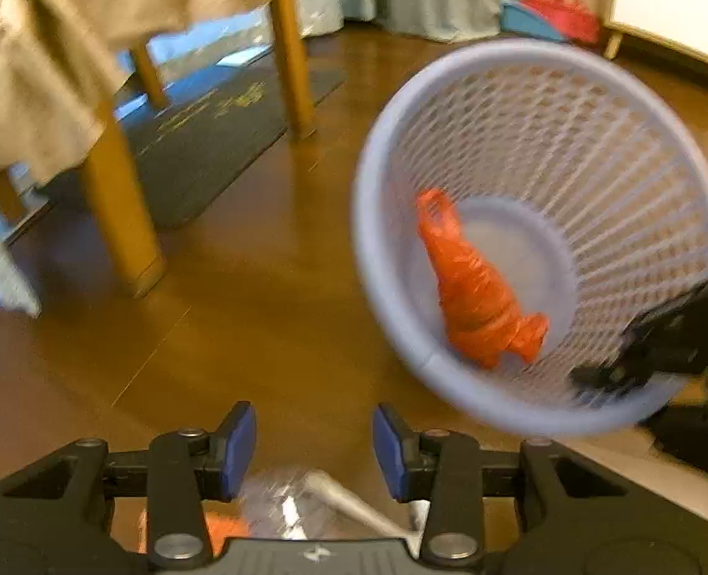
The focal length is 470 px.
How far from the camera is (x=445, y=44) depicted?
3.429 feet

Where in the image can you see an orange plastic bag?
(478, 290)

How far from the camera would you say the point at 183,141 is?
69.0 centimetres

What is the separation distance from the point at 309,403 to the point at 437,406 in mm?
103

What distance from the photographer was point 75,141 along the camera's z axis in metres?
0.262

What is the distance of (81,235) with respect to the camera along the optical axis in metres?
0.542

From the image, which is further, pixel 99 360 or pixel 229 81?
pixel 229 81

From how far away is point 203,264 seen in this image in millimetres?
492

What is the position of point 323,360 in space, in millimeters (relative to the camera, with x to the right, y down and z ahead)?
(-26, 63, 399)

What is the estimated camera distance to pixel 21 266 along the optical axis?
0.507m

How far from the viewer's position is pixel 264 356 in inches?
15.89

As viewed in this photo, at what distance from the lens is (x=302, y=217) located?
543 mm

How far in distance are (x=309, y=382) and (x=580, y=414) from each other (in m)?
0.233

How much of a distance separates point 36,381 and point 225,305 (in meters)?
0.215

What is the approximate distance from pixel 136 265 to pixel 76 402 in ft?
0.499

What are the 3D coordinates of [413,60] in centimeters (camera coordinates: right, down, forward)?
(13.9, -50.0, 94.2)

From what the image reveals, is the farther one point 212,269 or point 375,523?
point 212,269

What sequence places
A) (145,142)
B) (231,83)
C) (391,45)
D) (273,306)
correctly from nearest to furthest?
1. (273,306)
2. (145,142)
3. (231,83)
4. (391,45)
